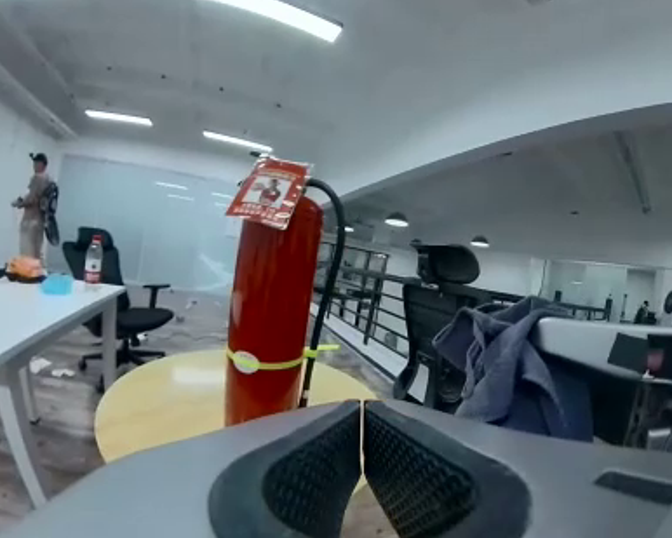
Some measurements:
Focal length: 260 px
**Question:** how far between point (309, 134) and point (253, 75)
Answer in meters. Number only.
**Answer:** 1.796

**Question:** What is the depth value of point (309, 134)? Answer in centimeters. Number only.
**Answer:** 521.6

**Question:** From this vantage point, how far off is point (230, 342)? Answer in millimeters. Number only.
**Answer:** 399

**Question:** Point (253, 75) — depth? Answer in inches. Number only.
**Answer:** 142.2

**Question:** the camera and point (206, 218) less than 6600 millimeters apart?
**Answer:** Yep

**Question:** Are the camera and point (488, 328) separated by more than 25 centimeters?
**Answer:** Nope

